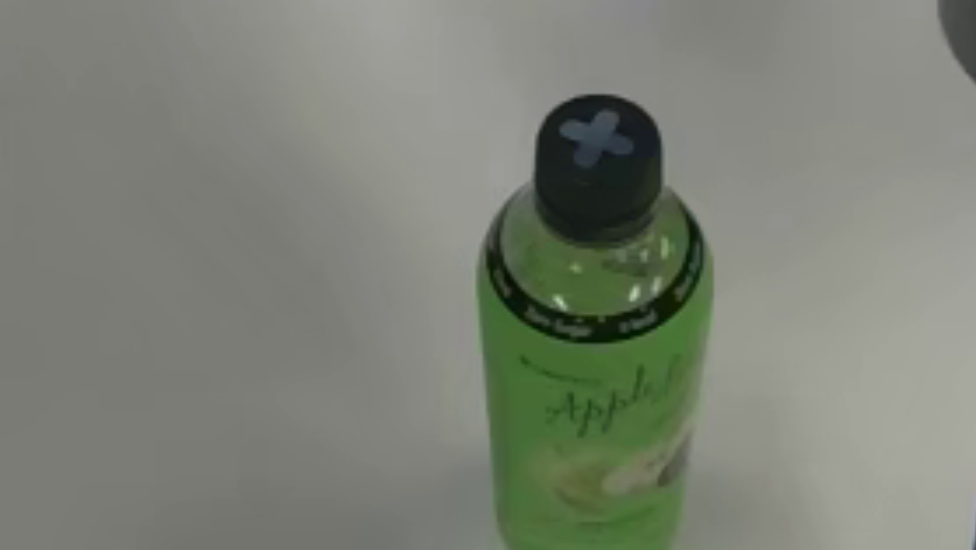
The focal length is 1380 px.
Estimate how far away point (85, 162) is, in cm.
58.5
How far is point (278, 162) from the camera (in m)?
0.587
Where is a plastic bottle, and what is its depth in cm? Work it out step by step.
Position in the image: (592, 306)
Edge pixels: (484, 343), (704, 343)
Span in the image = 704 - 484 = 220 px
Real span ≈ 5.8 cm
Distance from the camera = focal length · real span / span in the image = 1380 · 5.8 / 220 = 36.4 cm
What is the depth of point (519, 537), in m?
0.451
